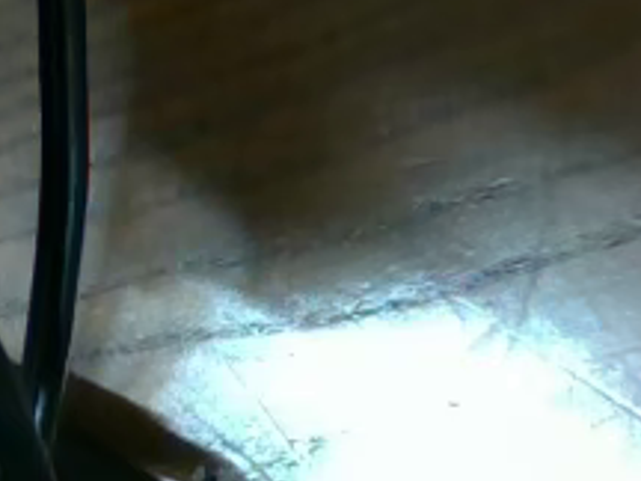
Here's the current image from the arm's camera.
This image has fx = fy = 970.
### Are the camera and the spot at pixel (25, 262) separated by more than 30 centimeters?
No

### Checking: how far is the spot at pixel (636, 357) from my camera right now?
Close to 11.9 centimeters.

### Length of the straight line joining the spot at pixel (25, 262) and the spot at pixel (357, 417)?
About 4.6 centimeters.

